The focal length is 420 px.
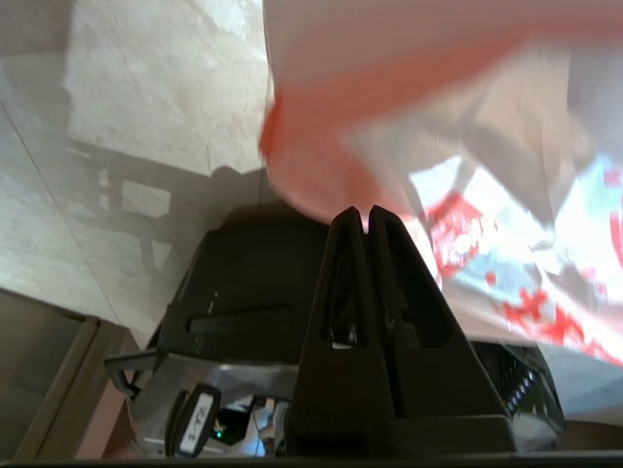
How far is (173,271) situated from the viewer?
0.742 meters

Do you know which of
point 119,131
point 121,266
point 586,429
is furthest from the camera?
point 586,429

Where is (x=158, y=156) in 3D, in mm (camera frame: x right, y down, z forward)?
(-188, -95, 524)

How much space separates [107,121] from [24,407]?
26.85 inches

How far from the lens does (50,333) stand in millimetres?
931

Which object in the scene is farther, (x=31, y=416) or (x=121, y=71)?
(x=31, y=416)

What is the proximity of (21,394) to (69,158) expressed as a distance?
584mm

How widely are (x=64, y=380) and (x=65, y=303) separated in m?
0.160

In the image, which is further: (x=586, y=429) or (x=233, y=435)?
(x=586, y=429)

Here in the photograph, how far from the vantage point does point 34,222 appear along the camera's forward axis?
68.5 cm

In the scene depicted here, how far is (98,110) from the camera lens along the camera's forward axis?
0.481m

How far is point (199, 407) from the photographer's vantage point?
320mm

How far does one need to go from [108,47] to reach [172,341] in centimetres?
29.2

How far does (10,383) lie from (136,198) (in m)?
0.568

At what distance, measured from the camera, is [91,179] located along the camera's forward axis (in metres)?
0.578

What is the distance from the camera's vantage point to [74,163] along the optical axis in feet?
1.827

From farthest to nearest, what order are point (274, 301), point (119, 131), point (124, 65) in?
1. point (119, 131)
2. point (124, 65)
3. point (274, 301)

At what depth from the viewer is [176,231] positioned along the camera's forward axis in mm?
643

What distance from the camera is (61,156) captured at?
0.550 metres

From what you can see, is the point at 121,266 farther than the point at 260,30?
Yes

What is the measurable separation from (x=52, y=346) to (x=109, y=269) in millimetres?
305

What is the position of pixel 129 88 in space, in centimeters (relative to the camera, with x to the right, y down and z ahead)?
(-19.1, -15.3, 44.9)

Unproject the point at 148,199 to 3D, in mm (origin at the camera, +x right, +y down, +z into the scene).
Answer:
(-227, -48, 592)
